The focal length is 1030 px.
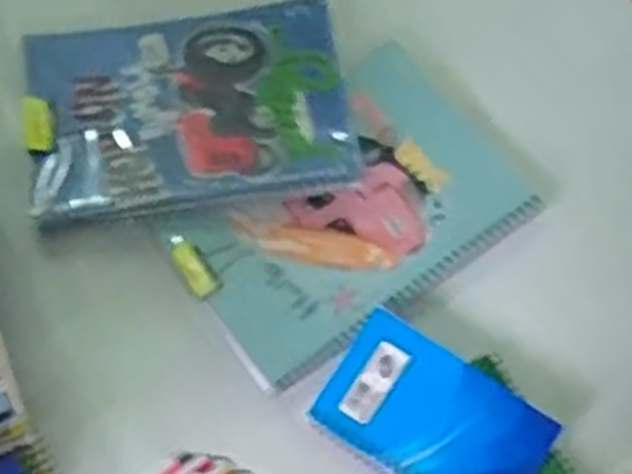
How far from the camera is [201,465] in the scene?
33.8 centimetres

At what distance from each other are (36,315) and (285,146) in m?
0.196

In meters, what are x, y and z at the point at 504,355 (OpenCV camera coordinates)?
(0.117, 0.074, 0.653)

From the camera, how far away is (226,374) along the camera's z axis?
63.4cm

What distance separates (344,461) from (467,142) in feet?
0.744

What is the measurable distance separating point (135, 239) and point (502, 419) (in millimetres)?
252

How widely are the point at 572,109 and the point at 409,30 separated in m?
0.122

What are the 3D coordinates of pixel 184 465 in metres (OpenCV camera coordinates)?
(-0.044, 0.077, 0.341)

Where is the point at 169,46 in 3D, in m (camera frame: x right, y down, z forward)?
(-0.102, -0.133, 0.713)

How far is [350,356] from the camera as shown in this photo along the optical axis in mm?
638

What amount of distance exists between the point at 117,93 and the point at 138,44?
0.142ft

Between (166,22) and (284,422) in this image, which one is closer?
(284,422)

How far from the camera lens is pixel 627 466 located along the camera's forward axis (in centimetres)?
63.1

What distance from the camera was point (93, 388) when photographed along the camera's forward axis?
2.071ft

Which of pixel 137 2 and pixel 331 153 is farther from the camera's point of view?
pixel 137 2

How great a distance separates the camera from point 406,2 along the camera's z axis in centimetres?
71.7

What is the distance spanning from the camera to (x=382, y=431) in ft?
2.039

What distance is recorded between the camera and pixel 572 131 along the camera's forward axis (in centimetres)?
70.7

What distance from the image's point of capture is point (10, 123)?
675mm

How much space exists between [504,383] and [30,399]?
293 mm

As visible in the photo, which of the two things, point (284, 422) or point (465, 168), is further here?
point (465, 168)
